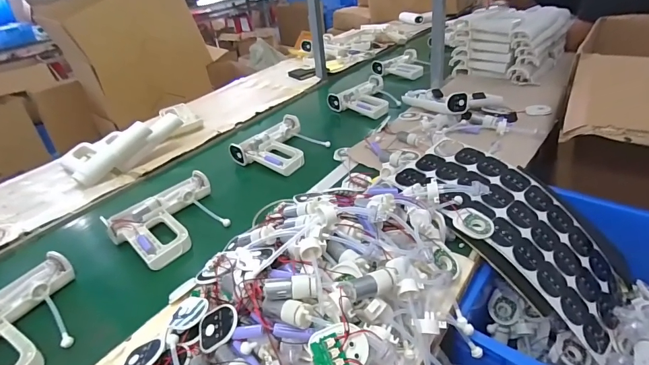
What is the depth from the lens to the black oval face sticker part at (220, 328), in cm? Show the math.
Edge pixels: (231, 305), (203, 353)
Physical size across the line of sight ≈ 6.9 cm
Size in pixels = √((231 − 203)² + (353 − 305)²) = 56 px
Focal length ≈ 380 px
Depth = focal length × physical size ÷ size in pixels = 380 × 6.9 ÷ 56 = 46.8 cm
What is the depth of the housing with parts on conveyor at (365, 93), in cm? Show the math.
Edge pixels: (327, 105), (383, 80)
Physical size across the line of sight ≈ 19.2 cm
Size in pixels = √((383 − 327)² + (105 − 80)²) = 61 px
Depth = focal length × physical size ÷ size in pixels = 380 × 19.2 ÷ 61 = 119.6 cm
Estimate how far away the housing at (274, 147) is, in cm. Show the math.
Edge pixels: (229, 150), (330, 143)
Physical size across the line of sight ≈ 25.8 cm
Size in pixels = √((330 − 229)² + (150 − 143)²) = 101 px
Depth = focal length × physical size ÷ size in pixels = 380 × 25.8 ÷ 101 = 97.1 cm
